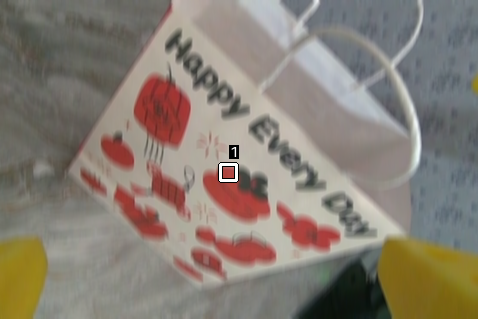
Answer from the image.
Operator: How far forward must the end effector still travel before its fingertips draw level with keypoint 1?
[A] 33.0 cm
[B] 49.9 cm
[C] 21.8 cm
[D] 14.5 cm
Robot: D
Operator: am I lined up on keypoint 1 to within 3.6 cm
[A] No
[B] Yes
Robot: A
